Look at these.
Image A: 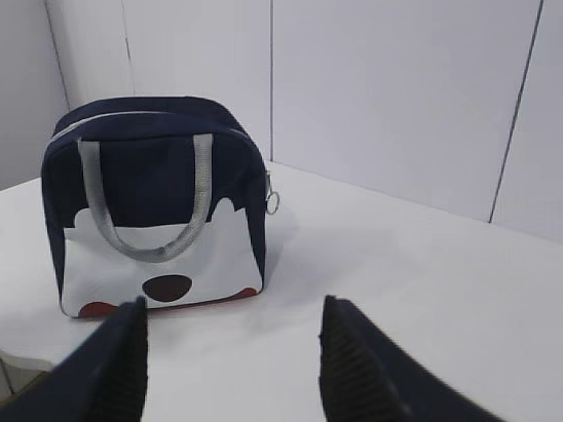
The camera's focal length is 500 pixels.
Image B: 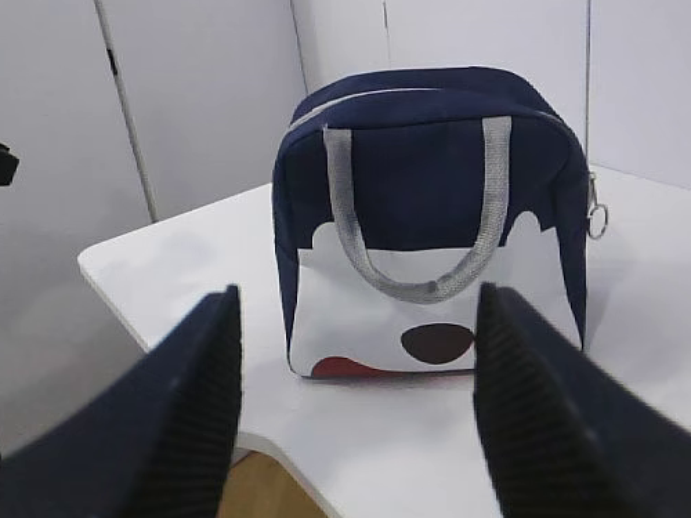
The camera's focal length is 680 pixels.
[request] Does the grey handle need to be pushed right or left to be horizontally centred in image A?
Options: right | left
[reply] right
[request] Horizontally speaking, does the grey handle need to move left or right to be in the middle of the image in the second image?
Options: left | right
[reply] left
